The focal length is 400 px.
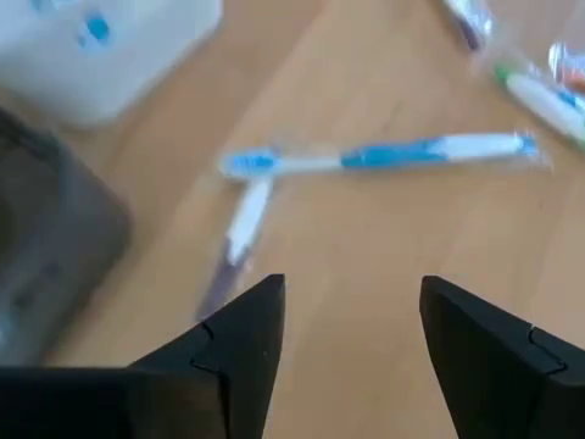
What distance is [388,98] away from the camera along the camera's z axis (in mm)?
237

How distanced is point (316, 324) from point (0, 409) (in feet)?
0.58

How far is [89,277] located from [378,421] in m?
0.16

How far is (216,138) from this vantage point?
0.23m

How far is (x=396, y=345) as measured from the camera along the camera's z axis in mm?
204

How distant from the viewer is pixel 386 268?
0.700 ft

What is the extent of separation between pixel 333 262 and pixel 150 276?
97mm

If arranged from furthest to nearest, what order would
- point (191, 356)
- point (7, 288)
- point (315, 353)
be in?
point (315, 353)
point (7, 288)
point (191, 356)

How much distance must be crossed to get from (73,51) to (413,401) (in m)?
0.23

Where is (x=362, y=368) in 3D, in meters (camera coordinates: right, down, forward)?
(0.037, 0.077, 0.202)

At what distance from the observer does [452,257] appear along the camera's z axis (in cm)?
21.5

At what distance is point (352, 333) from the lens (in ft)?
0.67

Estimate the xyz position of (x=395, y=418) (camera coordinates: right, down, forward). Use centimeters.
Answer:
(5.3, 10.2, 19.6)

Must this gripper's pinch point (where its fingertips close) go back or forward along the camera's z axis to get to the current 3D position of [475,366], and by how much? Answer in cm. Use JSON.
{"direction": "back", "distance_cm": 3.4}

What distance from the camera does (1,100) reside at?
0.23m

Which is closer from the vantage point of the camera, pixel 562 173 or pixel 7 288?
pixel 7 288

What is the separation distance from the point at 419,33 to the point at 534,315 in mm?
184

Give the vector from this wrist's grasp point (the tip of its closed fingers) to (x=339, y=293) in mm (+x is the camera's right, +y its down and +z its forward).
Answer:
(9, 19, 102)

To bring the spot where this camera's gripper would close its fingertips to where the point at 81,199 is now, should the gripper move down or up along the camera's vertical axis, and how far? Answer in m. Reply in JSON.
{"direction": "up", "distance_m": 0.028}

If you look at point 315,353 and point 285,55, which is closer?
point 315,353

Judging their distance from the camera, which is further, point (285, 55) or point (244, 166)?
point (285, 55)

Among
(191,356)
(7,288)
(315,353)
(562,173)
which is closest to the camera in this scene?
(191,356)

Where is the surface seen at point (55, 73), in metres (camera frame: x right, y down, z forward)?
(-0.103, -0.063, 0.177)

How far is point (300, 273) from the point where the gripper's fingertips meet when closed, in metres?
0.10

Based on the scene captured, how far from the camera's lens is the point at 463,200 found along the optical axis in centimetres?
22.3

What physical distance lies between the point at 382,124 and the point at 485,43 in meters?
0.09

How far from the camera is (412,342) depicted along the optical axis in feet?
0.67
